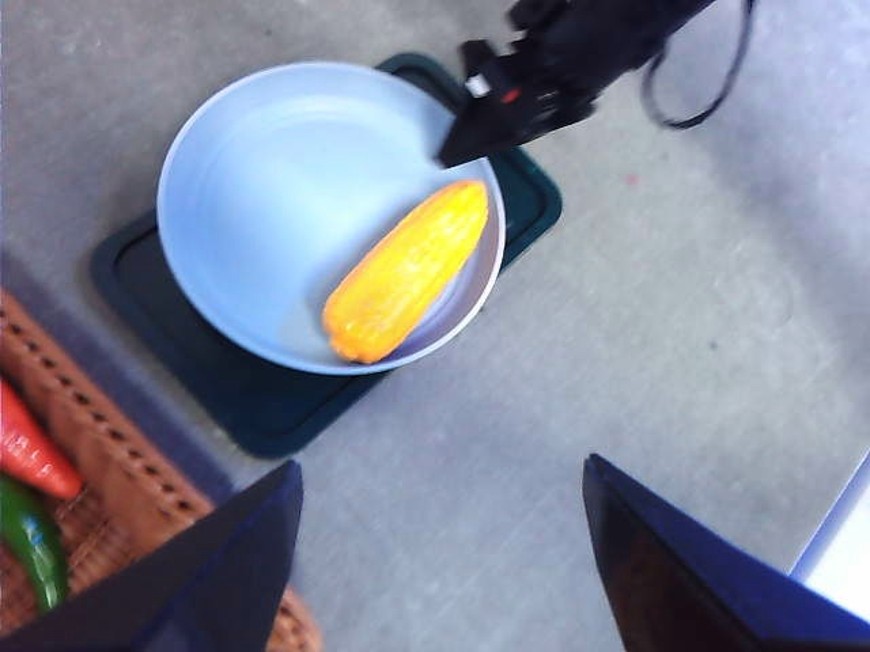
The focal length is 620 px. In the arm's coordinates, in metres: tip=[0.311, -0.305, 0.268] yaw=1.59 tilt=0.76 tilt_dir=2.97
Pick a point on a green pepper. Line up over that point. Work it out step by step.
Green pepper: at (29, 530)
Where the gripper would land: (372, 543)
Error right in the picture ≈ -0.160 m
Error up in the picture ≈ 0.003 m
Picture right, in the arm's axes = (cos(yaw), sin(yaw)) = (cos(1.59), sin(1.59)) = (-0.019, 1.000)
Picture up, in the arm's axes = (-sin(yaw), cos(yaw)) = (-1.000, -0.019)
Move = error right × picture right + error up × picture up = -0.160 × (-0.019, 1.000) + 0.003 × (-1.000, -0.019) = (0.000, -0.160) m
Target = tip + move = (0.311, -0.305) + (0.000, -0.160) = (0.311, -0.465) m
Length of the move = √(0.000² + (-0.160)²) = 0.160 m
Lined up before the move (within 0.02 m)? 0.160 ≥ 0.02, so no
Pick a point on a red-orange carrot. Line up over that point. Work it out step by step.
Red-orange carrot: at (31, 458)
Where the gripper would land: (372, 543)
Error right in the picture ≈ -0.163 m
Error up in the picture ≈ 0.035 m
Picture right, in the arm's axes = (cos(yaw), sin(yaw)) = (cos(1.59), sin(1.59)) = (-0.019, 1.000)
Picture up, in the arm's axes = (-sin(yaw), cos(yaw)) = (-1.000, -0.019)
Move = error right × picture right + error up × picture up = -0.163 × (-0.019, 1.000) + 0.035 × (-1.000, -0.019) = (-0.032, -0.164) m
Target = tip + move = (0.311, -0.305) + (-0.032, -0.164) = (0.279, -0.469) m
Length of the move = √((-0.032)² + (-0.164)²) = 0.167 m
Lined up before the move (within 0.02 m)? 0.167 ≥ 0.02, so no
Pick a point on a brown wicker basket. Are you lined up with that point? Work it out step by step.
Brown wicker basket: at (137, 501)
Where the gripper would land: (372, 543)
Error right in the picture ≈ -0.112 m
Error up in the picture ≈ 0.015 m
Picture right, in the arm's axes = (cos(yaw), sin(yaw)) = (cos(1.59), sin(1.59)) = (-0.019, 1.000)
Picture up, in the arm's axes = (-sin(yaw), cos(yaw)) = (-1.000, -0.019)
Move = error right × picture right + error up × picture up = -0.112 × (-0.019, 1.000) + 0.015 × (-1.000, -0.019) = (-0.013, -0.112) m
Target = tip + move = (0.311, -0.305) + (-0.013, -0.112) = (0.298, -0.417) m
Length of the move = √((-0.013)² + (-0.112)²) = 0.113 m
Lined up (within 0.02 m)? 0.113 ≥ 0.02, so no
